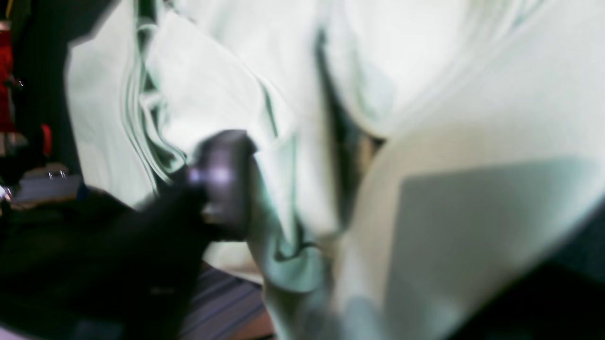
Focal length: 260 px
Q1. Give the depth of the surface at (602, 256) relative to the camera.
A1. 6.6 cm

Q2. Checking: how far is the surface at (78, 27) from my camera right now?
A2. 29.4 cm

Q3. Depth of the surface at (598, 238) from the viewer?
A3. 6.4 cm

